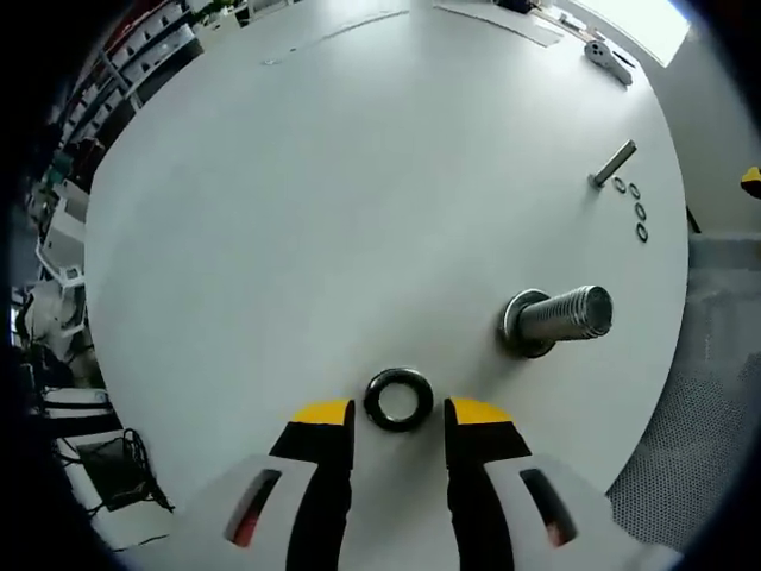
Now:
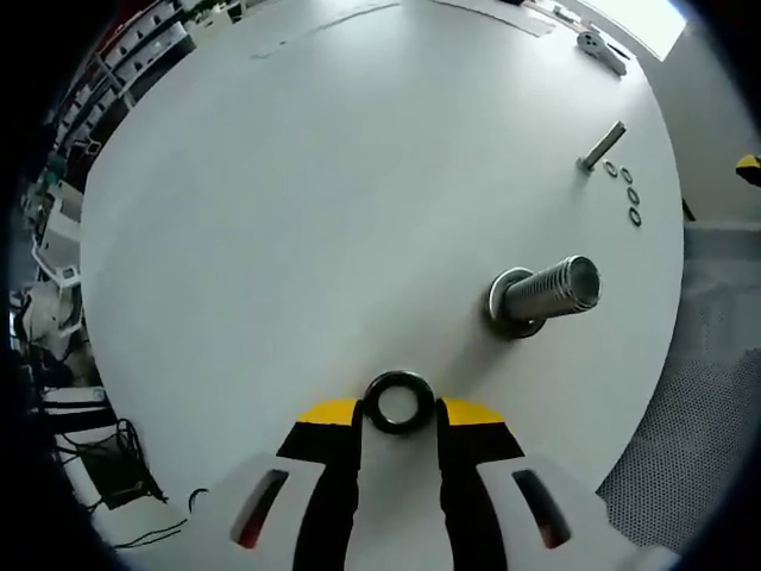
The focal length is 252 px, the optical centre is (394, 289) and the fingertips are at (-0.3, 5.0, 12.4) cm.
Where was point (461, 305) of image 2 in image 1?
[473, 321]
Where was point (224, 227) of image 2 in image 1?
[232, 236]
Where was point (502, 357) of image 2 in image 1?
[511, 374]
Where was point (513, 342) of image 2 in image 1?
[523, 361]
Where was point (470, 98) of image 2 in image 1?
[481, 110]
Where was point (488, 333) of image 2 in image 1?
[499, 351]
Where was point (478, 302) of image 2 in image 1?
[492, 322]
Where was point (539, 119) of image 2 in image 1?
[549, 132]
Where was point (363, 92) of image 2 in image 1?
[373, 102]
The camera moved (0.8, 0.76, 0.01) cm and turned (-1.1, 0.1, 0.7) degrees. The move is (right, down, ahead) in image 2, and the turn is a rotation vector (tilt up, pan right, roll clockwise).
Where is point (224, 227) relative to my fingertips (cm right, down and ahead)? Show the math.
Match in image 1: (232, 236)
Lens distortion: too large to triangulate
Depth ≈ 14.8 cm
Right of the camera ≈ -12.4 cm
Down from the camera ≈ -4.5 cm
Offset = (right, down, depth) - fingertips = (-12.4, -4.5, 14.8) - (-0.3, 5.0, 12.4) = (-12.1, -9.5, 2.4) cm
Is that point where the fingertips would close? no
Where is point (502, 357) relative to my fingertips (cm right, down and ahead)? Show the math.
Match in image 1: (511, 374)
Lens distortion: too large to triangulate
Depth ≈ 13.0 cm
Right of the camera ≈ 6.1 cm
Down from the camera ≈ 3.8 cm
Offset = (right, down, depth) - fingertips = (6.1, 3.8, 13.0) - (-0.3, 5.0, 12.4) = (6.4, -1.2, 0.6) cm
Is that point where the fingertips would close? no
